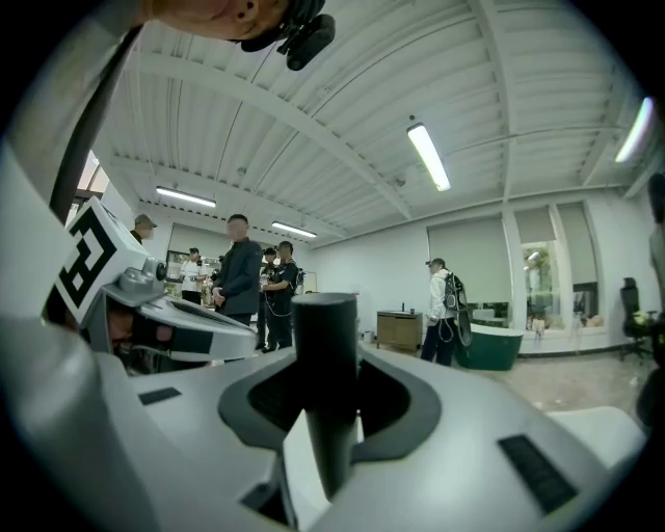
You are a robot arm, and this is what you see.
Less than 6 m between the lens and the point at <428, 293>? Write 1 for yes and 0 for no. 1
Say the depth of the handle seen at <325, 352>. Maybe 0.07 m.
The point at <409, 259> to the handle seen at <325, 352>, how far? I get 3.61 m.
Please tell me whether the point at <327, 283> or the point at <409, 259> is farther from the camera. It would be the point at <327, 283>.
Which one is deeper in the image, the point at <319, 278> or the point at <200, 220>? The point at <319, 278> is farther.
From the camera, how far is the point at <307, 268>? I'd say 5.12 m.
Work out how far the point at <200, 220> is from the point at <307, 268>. 3.45 m or so.
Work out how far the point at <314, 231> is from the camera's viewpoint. It's 4.39 m away.
